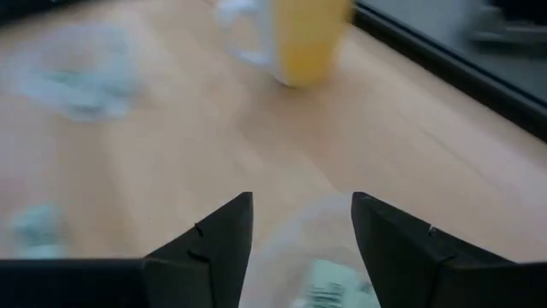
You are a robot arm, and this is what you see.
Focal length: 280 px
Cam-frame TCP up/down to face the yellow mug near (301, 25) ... Up.
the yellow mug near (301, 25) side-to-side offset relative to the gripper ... Right: 10 millimeters.
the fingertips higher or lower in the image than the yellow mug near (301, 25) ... Lower.
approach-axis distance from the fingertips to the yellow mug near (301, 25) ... 136 millimeters.
